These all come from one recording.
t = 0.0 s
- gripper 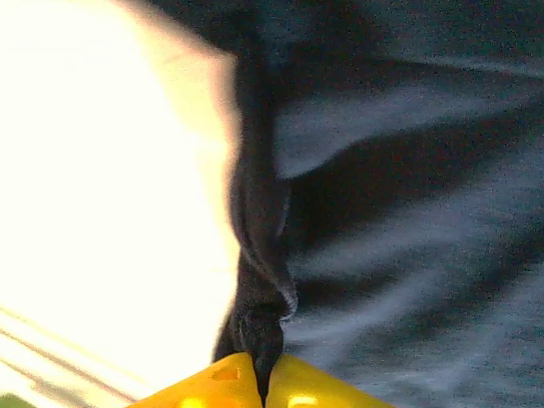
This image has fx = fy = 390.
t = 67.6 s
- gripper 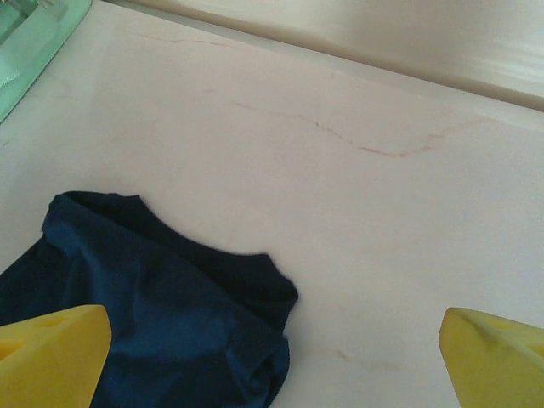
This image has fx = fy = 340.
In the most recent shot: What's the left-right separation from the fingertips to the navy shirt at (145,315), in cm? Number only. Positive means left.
10.3
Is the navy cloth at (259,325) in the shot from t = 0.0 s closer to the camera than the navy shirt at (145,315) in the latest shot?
Yes.
